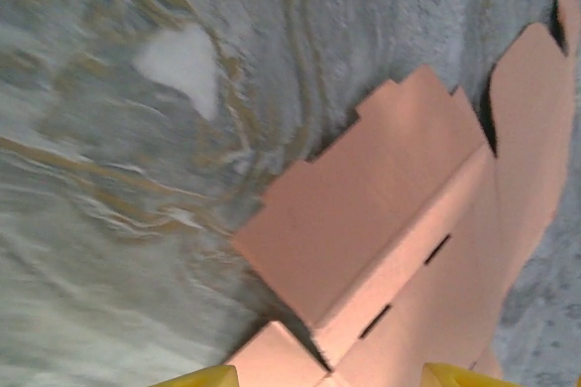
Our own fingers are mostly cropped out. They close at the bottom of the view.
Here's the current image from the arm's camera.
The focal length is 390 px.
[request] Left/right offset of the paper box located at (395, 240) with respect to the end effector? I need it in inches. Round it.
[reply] Right 1in
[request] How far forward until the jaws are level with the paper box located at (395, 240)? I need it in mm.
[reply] 62mm
